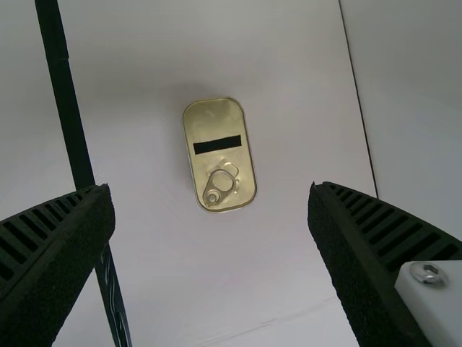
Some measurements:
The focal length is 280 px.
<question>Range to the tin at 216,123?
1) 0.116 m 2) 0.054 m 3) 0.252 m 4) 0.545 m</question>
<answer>3)</answer>
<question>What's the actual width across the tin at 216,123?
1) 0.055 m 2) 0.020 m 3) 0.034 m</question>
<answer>1)</answer>
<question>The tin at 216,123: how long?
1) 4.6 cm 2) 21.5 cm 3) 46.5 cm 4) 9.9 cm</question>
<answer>4)</answer>
